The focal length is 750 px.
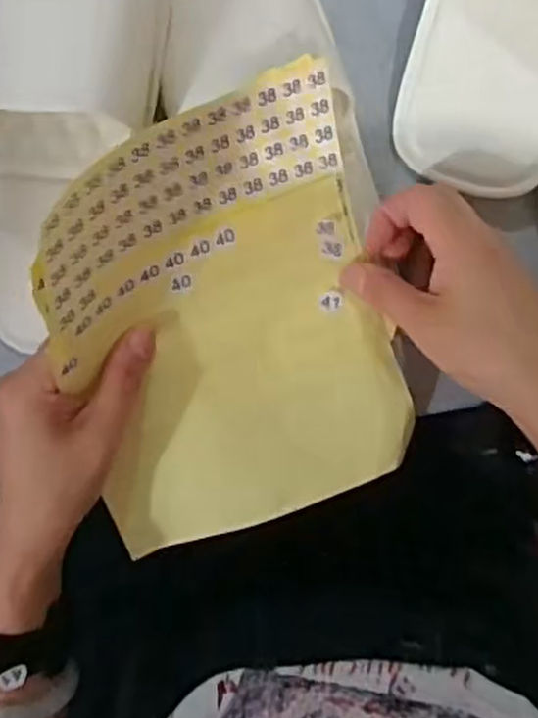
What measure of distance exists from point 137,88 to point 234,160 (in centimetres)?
5.8

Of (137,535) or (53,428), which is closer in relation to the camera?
(53,428)

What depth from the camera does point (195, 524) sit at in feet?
1.364

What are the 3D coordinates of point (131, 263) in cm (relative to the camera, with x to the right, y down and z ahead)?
(-6.3, -4.5, 34.3)

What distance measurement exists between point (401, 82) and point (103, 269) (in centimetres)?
19.4

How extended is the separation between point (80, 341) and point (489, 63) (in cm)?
25.5

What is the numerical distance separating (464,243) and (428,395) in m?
0.094

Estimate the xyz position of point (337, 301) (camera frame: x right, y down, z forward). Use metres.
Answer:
(0.035, -0.031, 0.394)

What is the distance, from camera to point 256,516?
1.367 ft

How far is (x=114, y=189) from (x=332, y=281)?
5.19 inches

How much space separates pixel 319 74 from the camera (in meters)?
0.347

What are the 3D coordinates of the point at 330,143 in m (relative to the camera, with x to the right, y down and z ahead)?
(0.031, -0.108, 0.367)

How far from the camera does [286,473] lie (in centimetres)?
41.0

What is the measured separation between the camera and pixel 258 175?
0.358m

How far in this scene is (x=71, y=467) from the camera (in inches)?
13.80

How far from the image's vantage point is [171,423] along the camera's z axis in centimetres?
39.3

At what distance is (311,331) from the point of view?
39.7cm

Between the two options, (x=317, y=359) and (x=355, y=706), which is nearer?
(x=355, y=706)

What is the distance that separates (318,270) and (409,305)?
5.2 cm

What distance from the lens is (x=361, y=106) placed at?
407 millimetres

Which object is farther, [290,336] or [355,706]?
[290,336]
